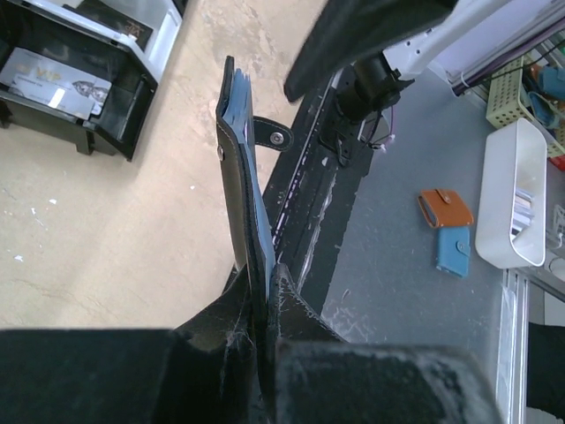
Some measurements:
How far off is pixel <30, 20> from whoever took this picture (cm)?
It's about 39 cm away.

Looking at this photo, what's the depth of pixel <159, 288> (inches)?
Approximately 17 in.

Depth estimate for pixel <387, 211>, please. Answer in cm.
It's roughly 62 cm from the lens.

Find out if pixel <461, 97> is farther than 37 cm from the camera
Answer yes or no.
yes

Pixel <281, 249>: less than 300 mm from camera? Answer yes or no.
no

